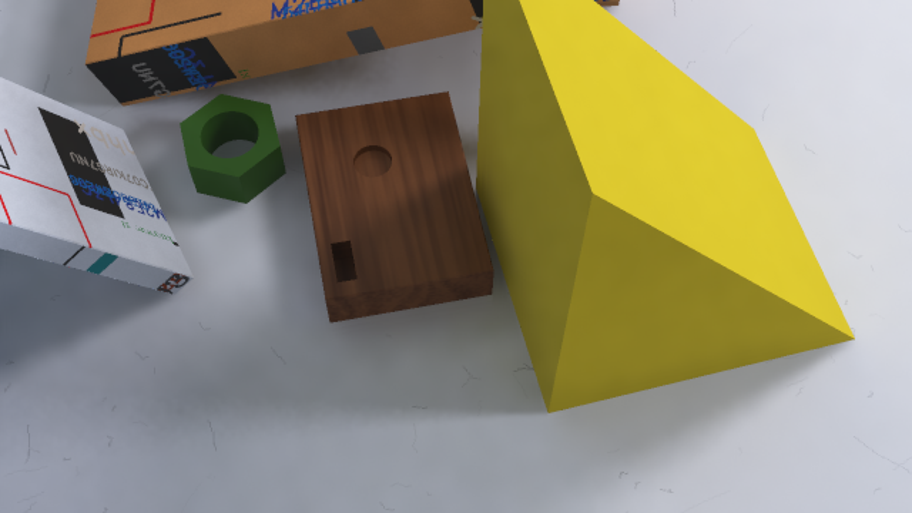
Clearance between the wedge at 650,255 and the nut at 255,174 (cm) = 8
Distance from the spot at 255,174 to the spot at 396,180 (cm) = 6
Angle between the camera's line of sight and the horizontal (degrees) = 60
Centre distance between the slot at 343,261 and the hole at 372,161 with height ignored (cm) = 5
